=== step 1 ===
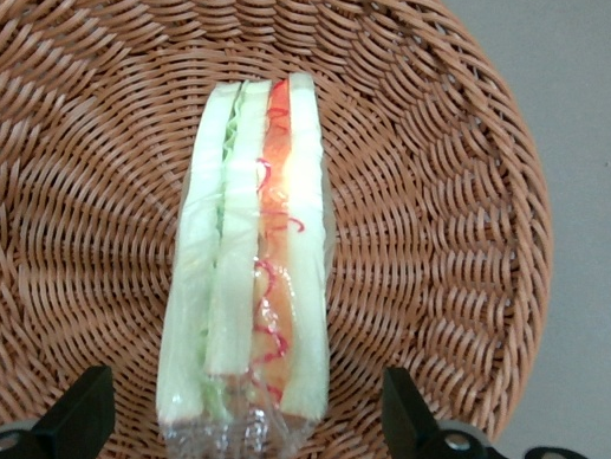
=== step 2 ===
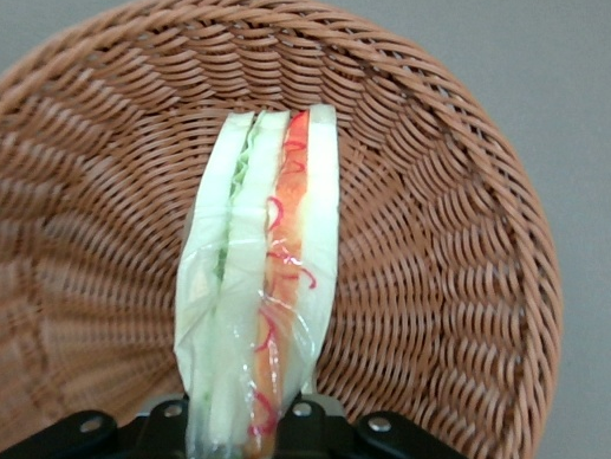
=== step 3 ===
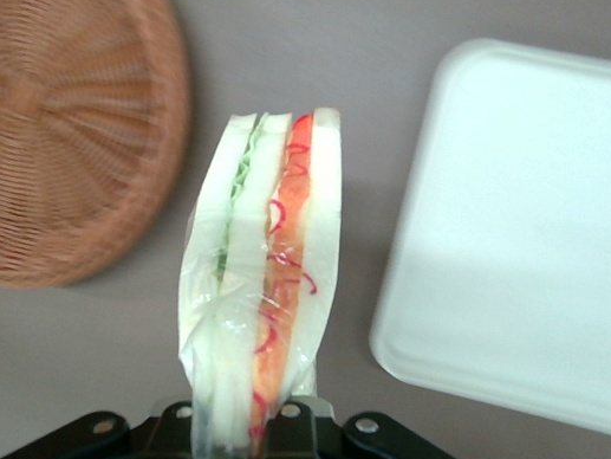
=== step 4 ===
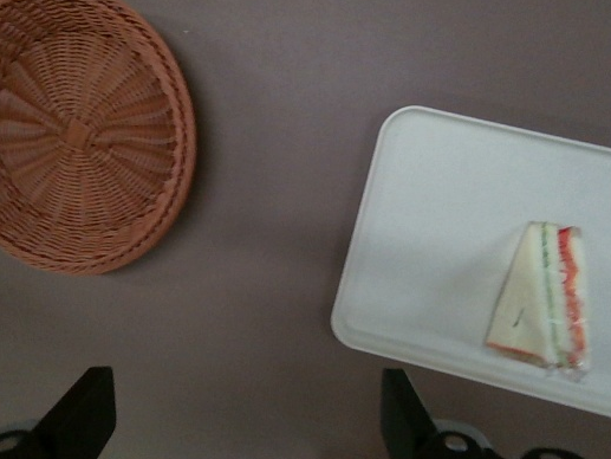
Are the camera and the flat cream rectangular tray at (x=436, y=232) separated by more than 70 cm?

No.

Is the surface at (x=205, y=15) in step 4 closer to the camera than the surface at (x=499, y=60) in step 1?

No.

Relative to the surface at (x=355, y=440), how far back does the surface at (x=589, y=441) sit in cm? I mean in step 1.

4

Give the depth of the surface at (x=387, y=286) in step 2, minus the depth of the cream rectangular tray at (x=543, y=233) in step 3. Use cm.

-12

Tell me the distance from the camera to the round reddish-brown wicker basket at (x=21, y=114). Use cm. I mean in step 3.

37

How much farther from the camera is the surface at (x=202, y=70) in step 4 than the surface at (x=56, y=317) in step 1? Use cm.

25

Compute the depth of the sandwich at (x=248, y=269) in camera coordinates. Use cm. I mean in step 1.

14

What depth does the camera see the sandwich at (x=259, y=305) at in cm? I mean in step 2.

14

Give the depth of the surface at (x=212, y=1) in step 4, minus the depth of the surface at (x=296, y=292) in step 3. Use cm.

33

